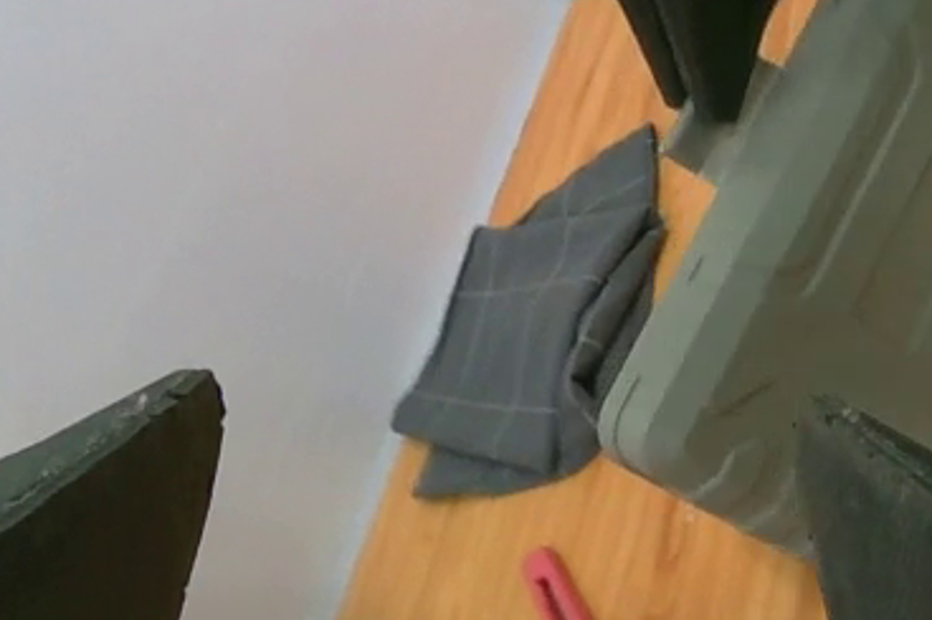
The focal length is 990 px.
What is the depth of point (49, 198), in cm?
70.4
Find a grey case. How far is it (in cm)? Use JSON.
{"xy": [892, 168], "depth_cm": 27.0}
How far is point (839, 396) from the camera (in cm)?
27.9
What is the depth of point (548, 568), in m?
0.552
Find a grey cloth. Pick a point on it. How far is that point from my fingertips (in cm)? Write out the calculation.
Where the fingertips would meet: at (502, 403), depth: about 14.9 cm
Grey cloth: at (550, 302), depth: about 64.5 cm
Forward = object depth - fingertip depth = 64.5 - 14.9 = 49.6 cm
Right of the fingertips: about 2.9 cm
Down from the fingertips: about -0.4 cm
Total distance = sqrt(forward^2 + right^2 + down^2) = sqrt(49.6^2 + 2.9^2 + (-0.4)^2) = 49.7 cm
